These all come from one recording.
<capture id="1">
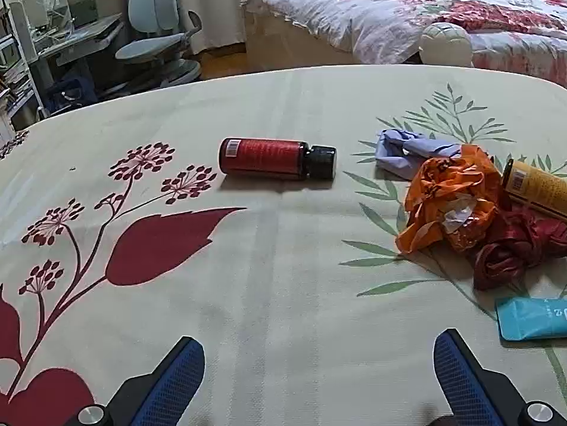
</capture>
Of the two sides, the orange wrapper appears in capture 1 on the right.
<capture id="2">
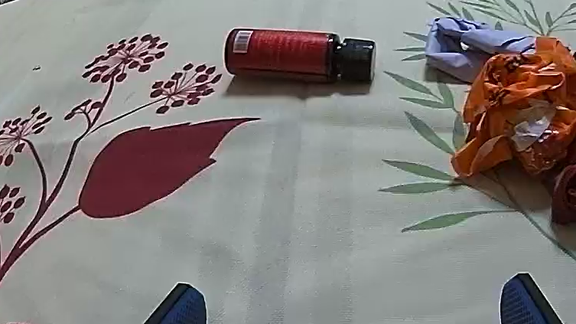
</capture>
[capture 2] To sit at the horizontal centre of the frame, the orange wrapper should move left.
